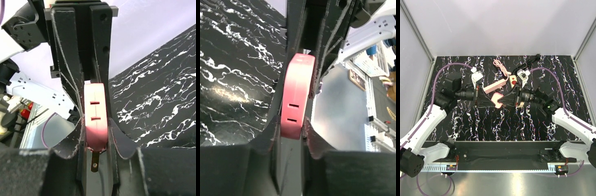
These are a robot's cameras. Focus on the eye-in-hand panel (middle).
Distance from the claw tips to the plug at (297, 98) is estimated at 1.8 inches.
